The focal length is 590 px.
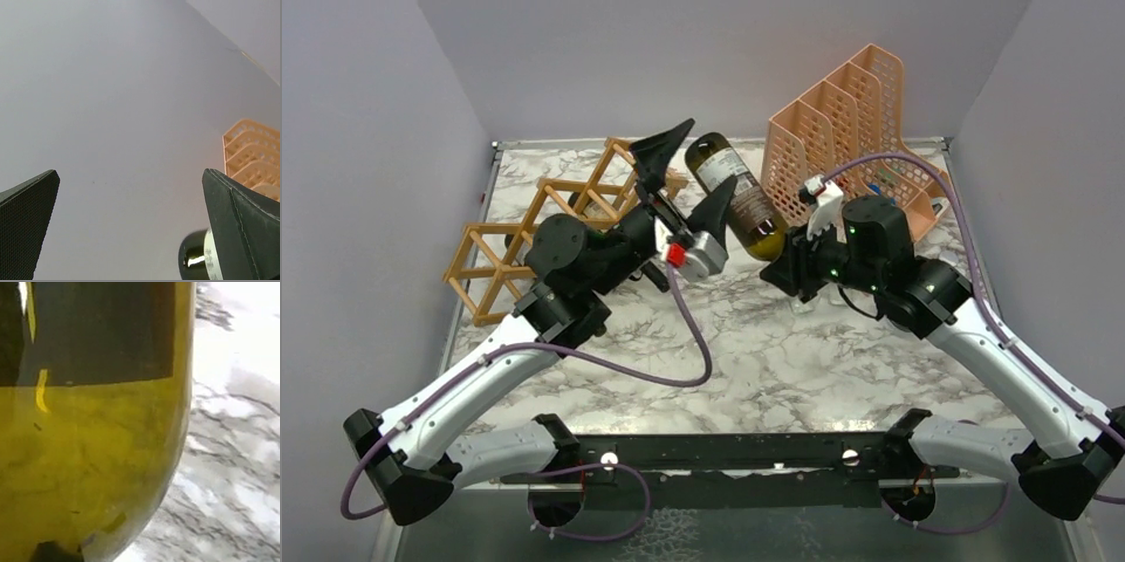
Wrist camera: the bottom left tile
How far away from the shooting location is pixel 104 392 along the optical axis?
3.66 inches

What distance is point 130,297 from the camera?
0.095 meters

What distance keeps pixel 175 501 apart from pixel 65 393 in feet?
1.058

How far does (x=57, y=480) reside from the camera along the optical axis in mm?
90

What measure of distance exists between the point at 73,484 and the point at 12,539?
1.3 cm

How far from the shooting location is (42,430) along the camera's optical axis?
8.7 centimetres

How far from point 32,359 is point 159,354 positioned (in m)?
0.024

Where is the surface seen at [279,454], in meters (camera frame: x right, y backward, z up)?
(0.087, -0.407, -0.022)

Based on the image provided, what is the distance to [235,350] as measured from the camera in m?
0.430

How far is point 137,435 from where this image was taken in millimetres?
99

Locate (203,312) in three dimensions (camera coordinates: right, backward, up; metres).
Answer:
(0.041, -0.441, 0.075)

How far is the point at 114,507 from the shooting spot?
9.8 cm

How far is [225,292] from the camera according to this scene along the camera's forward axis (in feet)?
1.454

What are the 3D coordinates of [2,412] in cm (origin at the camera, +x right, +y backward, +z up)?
(-2.0, -8.4, 0.2)

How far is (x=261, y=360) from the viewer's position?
1.400 feet

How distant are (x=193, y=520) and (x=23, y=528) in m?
0.319
